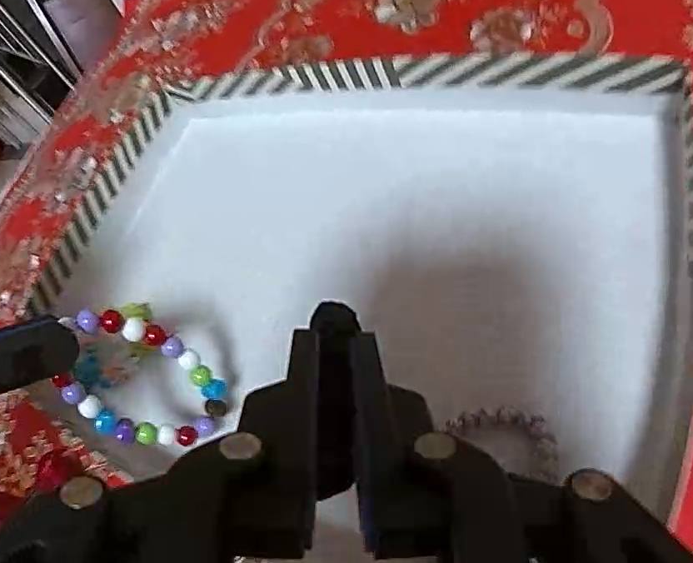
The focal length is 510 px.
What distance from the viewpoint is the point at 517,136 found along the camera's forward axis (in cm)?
23.0

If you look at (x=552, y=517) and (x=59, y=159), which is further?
(x=59, y=159)

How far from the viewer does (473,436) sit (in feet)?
0.58

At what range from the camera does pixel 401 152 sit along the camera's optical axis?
256 mm

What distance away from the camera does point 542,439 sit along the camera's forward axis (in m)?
0.16

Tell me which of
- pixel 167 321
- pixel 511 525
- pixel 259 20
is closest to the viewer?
pixel 511 525

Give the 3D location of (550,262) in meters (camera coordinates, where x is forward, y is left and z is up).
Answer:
(0.196, -0.083, 0.006)

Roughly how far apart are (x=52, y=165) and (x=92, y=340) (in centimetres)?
27.0

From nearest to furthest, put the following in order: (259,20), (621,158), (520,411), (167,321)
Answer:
(520,411) < (621,158) < (167,321) < (259,20)

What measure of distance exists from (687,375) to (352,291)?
14.4 centimetres

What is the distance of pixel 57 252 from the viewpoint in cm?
28.7

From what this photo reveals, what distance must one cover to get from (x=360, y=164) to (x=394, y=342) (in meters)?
0.10

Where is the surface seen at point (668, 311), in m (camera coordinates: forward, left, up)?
(0.165, -0.121, -0.015)

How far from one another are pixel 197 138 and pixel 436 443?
311mm

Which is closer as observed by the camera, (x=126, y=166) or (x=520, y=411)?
(x=520, y=411)

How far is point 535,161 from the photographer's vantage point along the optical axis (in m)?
0.22

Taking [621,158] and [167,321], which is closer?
[621,158]

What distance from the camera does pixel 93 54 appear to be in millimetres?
1038

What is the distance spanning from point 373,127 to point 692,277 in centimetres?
18.5

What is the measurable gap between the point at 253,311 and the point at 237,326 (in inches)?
0.42

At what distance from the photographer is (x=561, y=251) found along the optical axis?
7.73 inches

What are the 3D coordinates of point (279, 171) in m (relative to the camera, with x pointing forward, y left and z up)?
(0.287, 0.039, 0.063)

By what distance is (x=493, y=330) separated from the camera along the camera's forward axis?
0.19m
